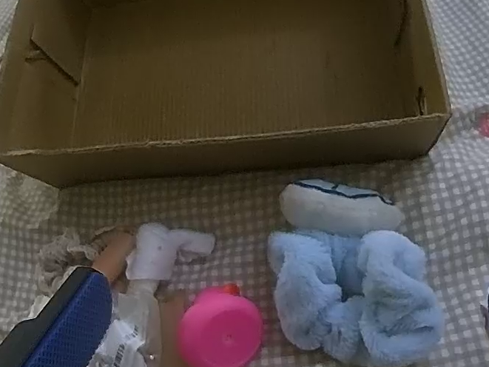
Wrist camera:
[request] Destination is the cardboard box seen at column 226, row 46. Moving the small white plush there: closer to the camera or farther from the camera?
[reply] farther
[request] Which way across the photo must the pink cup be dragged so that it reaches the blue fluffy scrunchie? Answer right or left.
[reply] right
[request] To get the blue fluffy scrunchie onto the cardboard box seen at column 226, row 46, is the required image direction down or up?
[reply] up
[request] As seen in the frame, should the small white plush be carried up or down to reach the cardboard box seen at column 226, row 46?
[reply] up
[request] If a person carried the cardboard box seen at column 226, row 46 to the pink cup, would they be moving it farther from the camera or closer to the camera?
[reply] closer
